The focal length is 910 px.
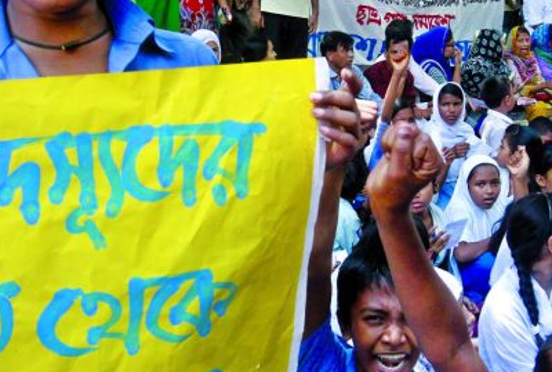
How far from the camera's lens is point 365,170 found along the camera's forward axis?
4.82 metres

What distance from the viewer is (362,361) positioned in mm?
2277

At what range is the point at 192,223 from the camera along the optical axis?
1.46 meters

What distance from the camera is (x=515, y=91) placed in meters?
7.96

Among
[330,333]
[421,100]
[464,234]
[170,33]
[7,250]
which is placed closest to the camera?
[7,250]

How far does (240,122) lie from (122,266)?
29 cm

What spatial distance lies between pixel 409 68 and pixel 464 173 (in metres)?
2.09

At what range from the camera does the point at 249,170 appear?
58.5 inches

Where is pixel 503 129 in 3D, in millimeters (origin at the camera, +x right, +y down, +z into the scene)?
(1626, -407, 6407)

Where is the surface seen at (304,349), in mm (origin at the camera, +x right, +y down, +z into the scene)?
(71, 401, 2234)

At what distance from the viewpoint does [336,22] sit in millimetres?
8074

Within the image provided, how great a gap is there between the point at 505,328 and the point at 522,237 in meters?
0.39

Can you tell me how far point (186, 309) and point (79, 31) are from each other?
53 cm

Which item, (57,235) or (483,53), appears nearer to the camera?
(57,235)

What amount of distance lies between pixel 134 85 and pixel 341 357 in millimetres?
1085

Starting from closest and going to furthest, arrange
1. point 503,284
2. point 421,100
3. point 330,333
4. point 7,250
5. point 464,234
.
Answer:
point 7,250
point 330,333
point 503,284
point 464,234
point 421,100

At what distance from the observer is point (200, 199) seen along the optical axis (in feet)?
4.82

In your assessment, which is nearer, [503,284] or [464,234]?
[503,284]

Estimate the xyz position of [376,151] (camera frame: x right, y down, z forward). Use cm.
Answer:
(57, -20, 519)

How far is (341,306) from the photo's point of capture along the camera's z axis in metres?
2.33

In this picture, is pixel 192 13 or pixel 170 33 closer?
pixel 170 33

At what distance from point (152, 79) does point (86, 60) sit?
0.23m

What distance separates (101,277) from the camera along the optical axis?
143 cm
